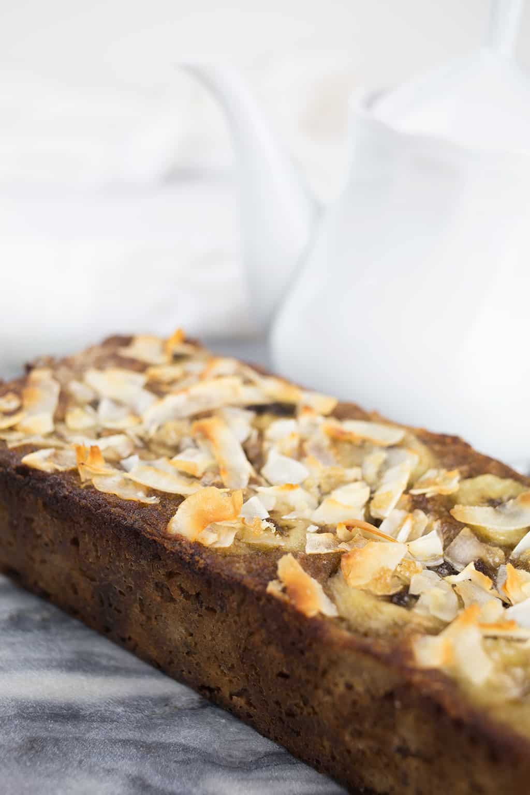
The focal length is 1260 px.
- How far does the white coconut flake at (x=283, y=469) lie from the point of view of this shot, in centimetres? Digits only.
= 32.2
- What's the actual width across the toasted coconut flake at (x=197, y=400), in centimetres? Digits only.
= 0.8
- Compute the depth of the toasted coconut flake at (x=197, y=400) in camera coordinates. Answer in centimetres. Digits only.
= 35.2
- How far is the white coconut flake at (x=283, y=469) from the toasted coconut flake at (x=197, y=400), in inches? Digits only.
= 1.7
